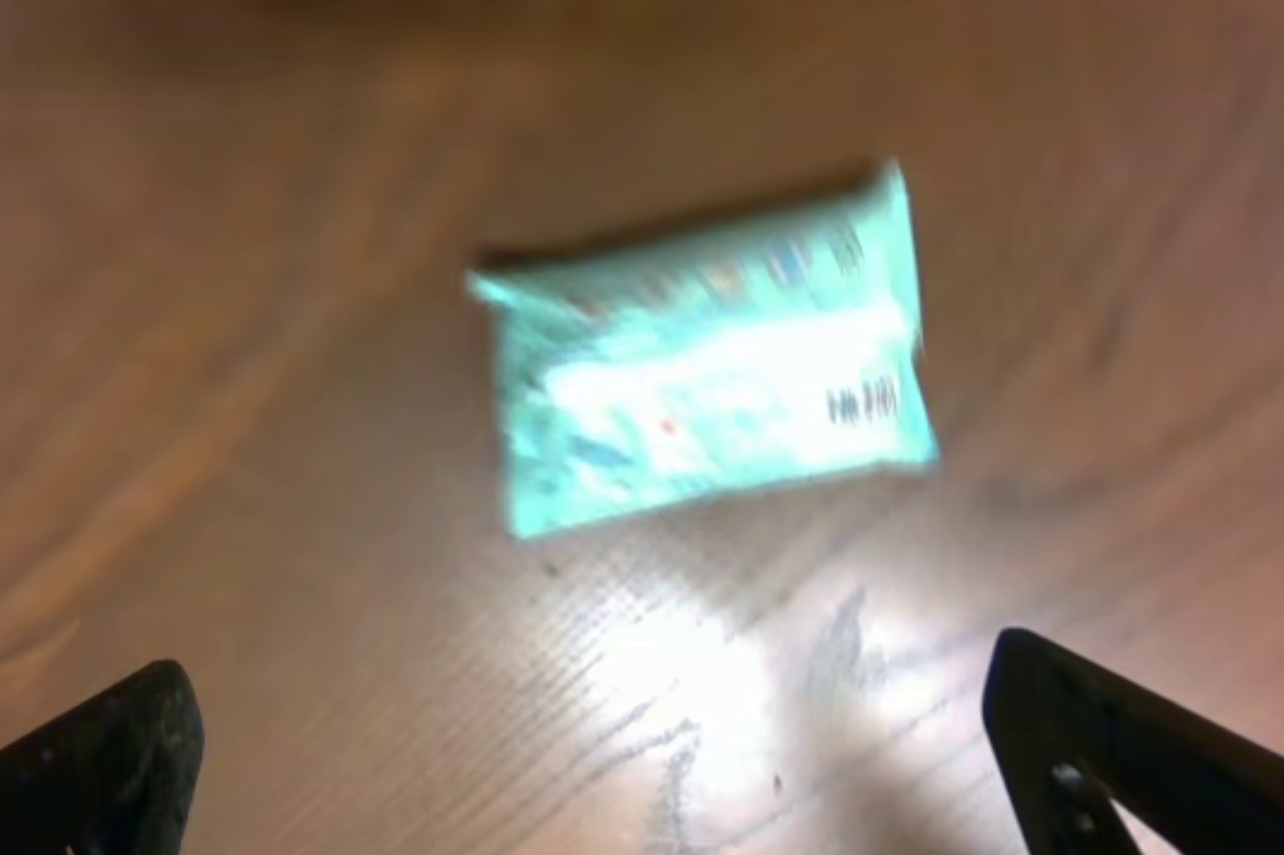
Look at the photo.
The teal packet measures 86 millimeters across.
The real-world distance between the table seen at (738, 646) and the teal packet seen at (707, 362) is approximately 104 millimeters.
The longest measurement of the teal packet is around 128 millimeters.
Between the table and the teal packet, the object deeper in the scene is the table.
